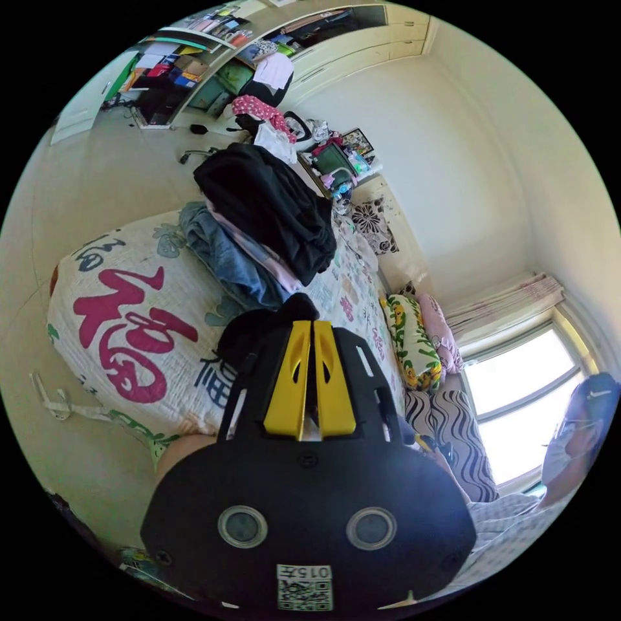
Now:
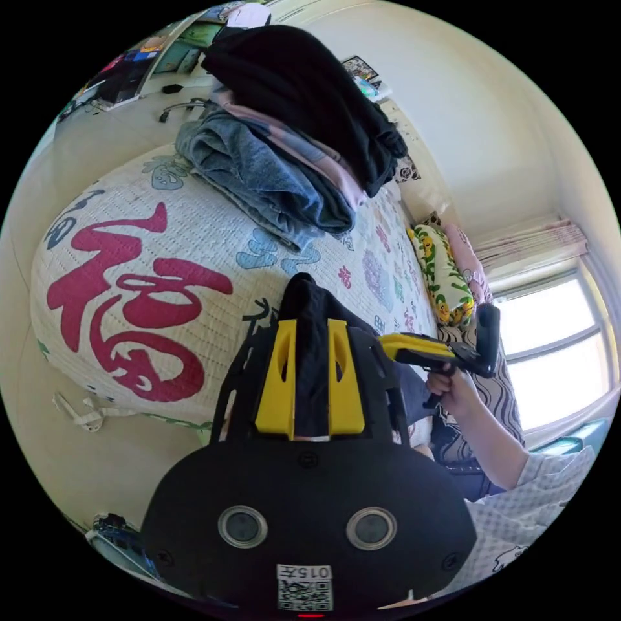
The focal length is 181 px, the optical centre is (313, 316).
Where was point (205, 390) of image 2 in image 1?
[166, 400]
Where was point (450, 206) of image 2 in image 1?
[426, 276]
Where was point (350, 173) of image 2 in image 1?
[286, 268]
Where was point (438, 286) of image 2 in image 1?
[406, 352]
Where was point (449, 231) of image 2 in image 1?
[422, 300]
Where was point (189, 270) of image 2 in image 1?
[171, 320]
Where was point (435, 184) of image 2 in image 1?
[413, 255]
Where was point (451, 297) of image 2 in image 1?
[418, 362]
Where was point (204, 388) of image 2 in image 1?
[165, 398]
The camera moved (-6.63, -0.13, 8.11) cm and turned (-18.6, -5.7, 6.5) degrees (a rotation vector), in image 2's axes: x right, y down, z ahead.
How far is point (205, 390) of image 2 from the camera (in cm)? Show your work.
Match in image 1: (166, 400)
Lens distortion: too large to triangulate
Depth by eye ~ 13.2 cm
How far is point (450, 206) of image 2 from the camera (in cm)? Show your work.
Match in image 1: (426, 276)
Lens distortion: too large to triangulate
Depth by eye ~ 142.2 cm
